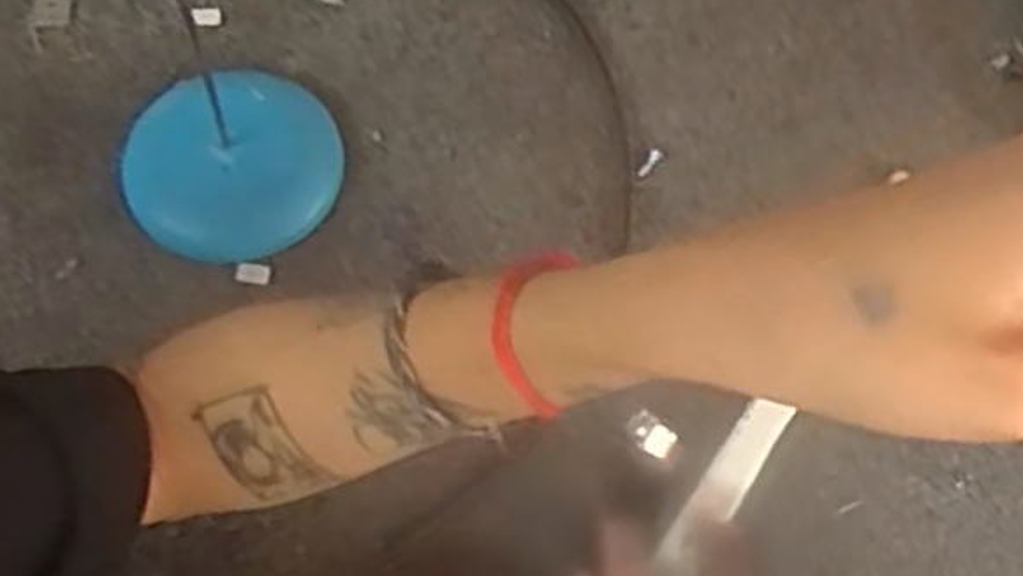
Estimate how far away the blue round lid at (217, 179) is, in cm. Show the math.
Opposite edges: (118, 168), (345, 168)
Real span ≈ 9.0 cm
Span in the image = 345 − 118 = 227 px
Focal length ≈ 1210 px
Depth = focal length × real span ÷ span in the image = 1210 × 9.0 ÷ 227 = 48.0 cm
